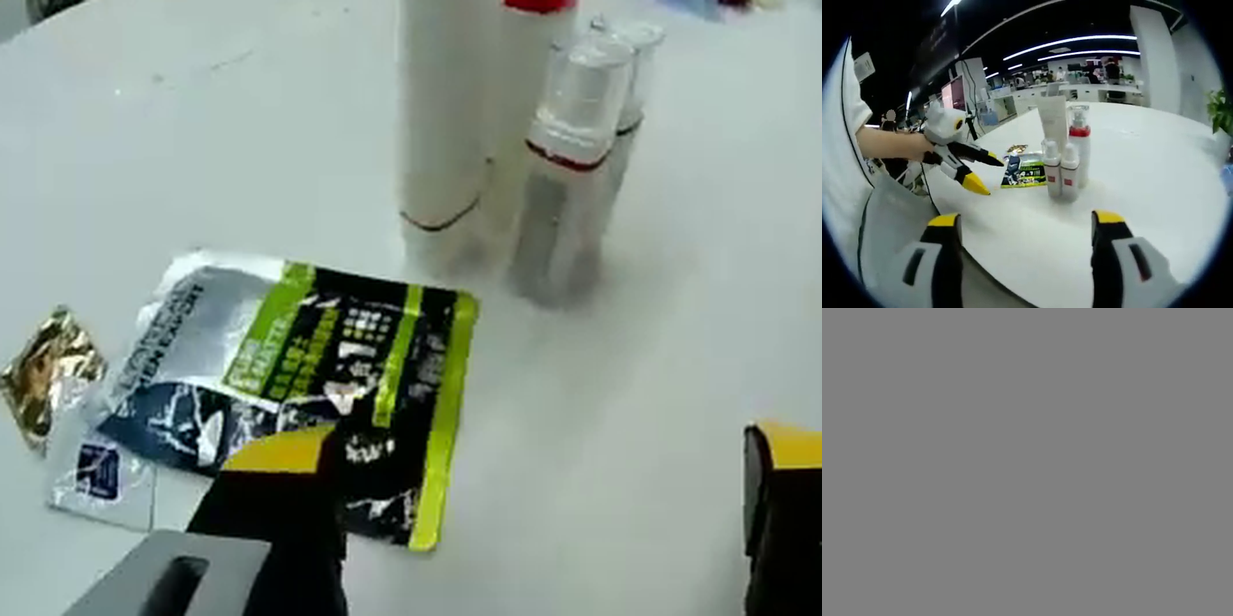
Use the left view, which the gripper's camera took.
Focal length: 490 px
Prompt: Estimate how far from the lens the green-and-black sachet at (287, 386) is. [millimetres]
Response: 196 mm

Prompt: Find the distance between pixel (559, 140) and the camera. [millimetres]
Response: 153 mm

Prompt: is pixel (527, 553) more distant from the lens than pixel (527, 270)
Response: No

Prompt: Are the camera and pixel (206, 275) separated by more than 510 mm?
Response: No

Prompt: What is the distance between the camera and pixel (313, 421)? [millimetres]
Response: 187 mm

